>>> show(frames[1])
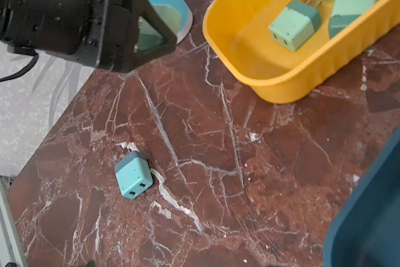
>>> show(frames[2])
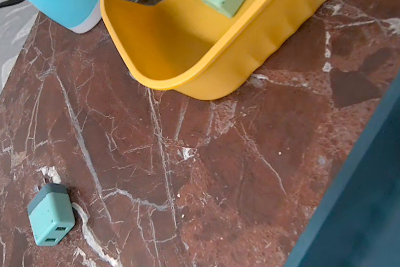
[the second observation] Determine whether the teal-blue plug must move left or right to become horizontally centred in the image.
right
